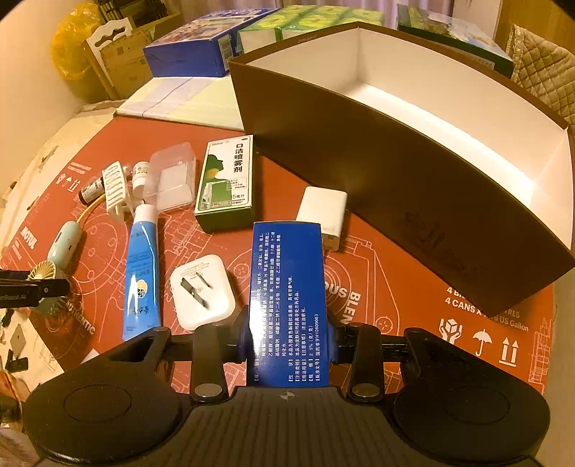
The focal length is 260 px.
1. Where along the depth axis is the surface at (334, 107), counting from the camera in millimetres?
175 millimeters
2. Where along the depth axis is the stiff blue cardboard medicine box @ (288, 287), counting from the camera in millimetres?
117 millimeters
3. Where along the depth axis is the surface at (372, 169), counting from the camera in millimetres?
194 millimeters
